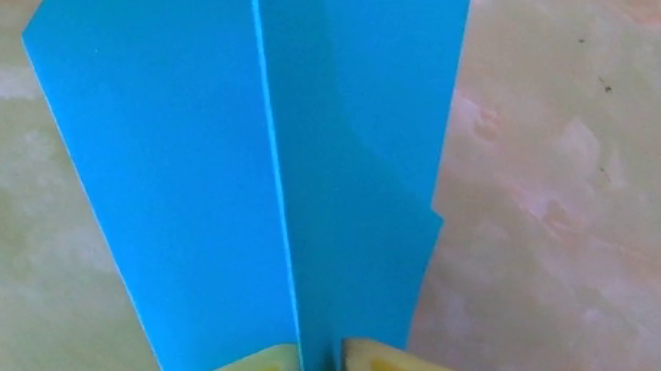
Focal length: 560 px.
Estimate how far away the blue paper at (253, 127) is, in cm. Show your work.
Physical size ~ 9.1 cm
Endpoints: (47, 97), (439, 154)
Apparent size = sqrt((439 - 47)**2 + (154 - 97)**2) = 396 px
Depth = focal length * physical size / apparent size = 560 * 9.1 / 396 = 12.9 cm
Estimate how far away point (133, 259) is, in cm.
11.0
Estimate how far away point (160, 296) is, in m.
0.109
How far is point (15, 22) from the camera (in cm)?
11.8
